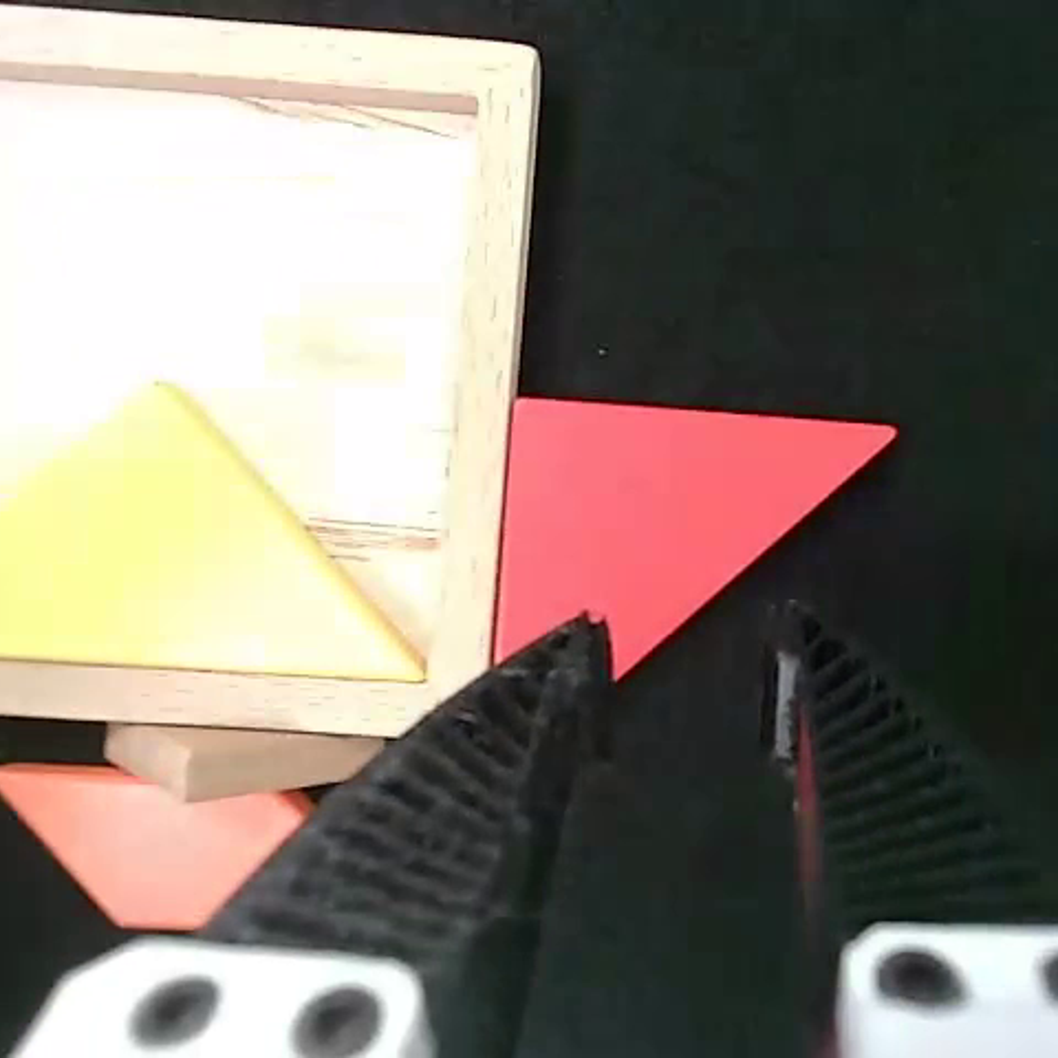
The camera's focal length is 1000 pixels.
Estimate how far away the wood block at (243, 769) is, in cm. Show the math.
Physical size ~ 1.1 cm
Edges: (242, 795), (246, 731)
Size in the image = sqrt((246 - 242)**2 + (795 - 731)**2) = 64 px
Distance = focal length * physical size / size in the image = 1000 * 1.1 / 64 = 17.2 cm
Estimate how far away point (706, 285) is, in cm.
18.7
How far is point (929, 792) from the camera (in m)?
0.10
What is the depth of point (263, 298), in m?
0.18
